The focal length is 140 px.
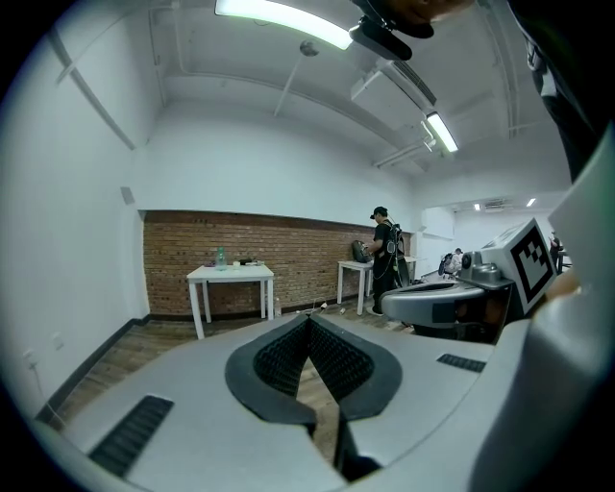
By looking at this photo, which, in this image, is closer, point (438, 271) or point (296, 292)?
point (296, 292)

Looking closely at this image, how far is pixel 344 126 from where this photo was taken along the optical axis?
84.50 inches

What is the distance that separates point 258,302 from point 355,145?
332.2 cm

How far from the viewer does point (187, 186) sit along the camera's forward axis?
1.383 m

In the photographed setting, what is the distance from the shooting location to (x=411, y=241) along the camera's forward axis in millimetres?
3642

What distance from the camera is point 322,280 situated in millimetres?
2359

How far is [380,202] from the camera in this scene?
2840mm

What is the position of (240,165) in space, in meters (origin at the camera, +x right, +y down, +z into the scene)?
(-0.848, -1.027, 1.656)

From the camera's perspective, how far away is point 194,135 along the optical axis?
1.349 meters

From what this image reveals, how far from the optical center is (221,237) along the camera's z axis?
5.586ft

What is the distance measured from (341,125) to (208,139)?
7.110 ft

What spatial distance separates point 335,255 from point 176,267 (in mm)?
2365

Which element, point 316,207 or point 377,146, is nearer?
point 316,207

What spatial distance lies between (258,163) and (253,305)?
76.11 inches

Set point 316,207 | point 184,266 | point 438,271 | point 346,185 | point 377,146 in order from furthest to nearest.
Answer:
point 438,271 > point 377,146 > point 346,185 > point 316,207 > point 184,266

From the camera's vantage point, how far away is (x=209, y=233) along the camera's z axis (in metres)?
1.639

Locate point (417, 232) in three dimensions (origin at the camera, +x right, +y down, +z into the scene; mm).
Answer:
(3115, -364, 3502)
